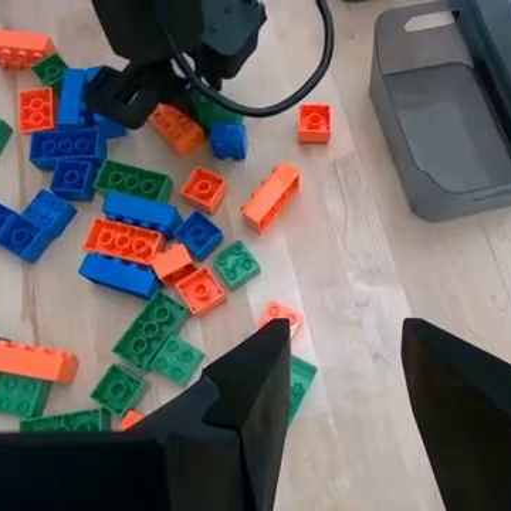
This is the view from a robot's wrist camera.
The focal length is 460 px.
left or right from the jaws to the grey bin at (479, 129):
right
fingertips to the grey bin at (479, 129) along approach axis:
41 cm
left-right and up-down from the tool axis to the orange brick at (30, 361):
left: 23 cm, down: 15 cm
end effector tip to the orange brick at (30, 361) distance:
35 cm
